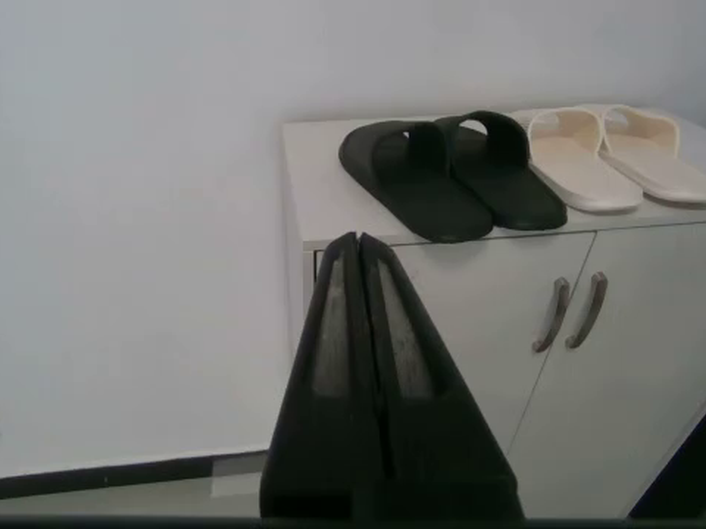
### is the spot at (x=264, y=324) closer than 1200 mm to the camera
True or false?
true

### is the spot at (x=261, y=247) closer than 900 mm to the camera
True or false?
true

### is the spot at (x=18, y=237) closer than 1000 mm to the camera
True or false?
true

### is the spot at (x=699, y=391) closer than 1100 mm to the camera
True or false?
true

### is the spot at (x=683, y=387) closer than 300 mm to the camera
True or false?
false

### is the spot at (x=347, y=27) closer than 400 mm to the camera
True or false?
false

